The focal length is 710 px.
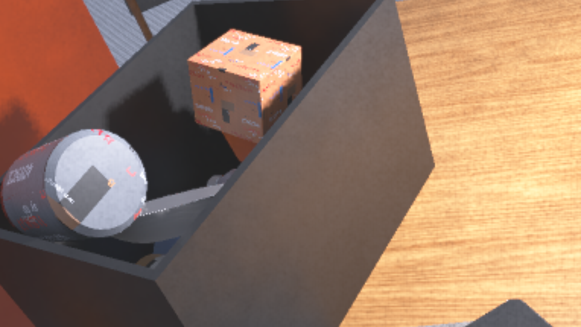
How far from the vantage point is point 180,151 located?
83.4 centimetres

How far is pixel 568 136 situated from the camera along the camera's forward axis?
2.581ft

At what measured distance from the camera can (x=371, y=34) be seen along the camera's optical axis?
66.9 cm

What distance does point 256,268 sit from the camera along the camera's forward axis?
1.830 ft

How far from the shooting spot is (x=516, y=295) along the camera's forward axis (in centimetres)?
64.1

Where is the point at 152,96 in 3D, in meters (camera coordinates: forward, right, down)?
(0.791, -0.153, -0.074)

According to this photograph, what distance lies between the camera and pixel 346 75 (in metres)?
0.639

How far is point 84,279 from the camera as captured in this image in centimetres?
53.4

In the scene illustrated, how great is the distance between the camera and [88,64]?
129.9 centimetres

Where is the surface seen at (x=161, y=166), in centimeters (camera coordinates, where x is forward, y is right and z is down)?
(81.2, -14.8, 0.4)

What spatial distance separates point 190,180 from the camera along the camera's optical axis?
0.853m
